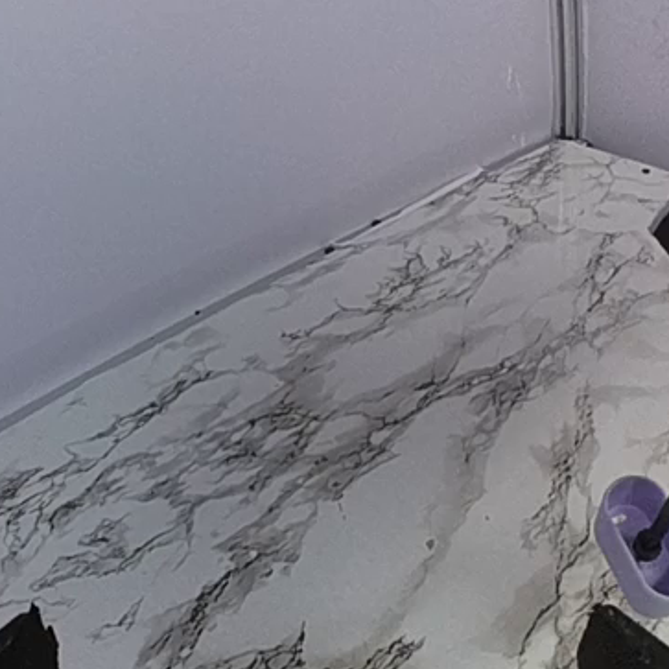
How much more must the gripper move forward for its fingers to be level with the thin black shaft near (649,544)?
8.4 centimeters
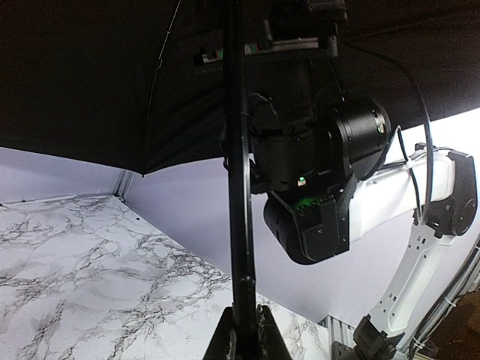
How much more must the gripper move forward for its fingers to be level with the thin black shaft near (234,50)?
2.6 centimeters
